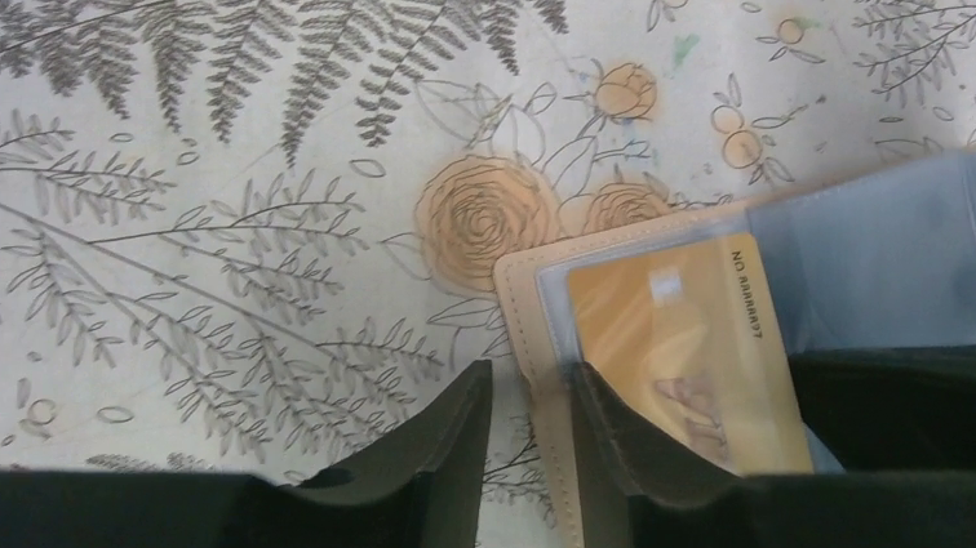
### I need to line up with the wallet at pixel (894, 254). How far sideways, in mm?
110 millimeters to the right

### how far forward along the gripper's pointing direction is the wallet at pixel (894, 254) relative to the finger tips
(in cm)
3.9 centimeters

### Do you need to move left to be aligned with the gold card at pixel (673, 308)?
no

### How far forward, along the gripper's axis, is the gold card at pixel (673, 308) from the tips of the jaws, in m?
0.019 meters

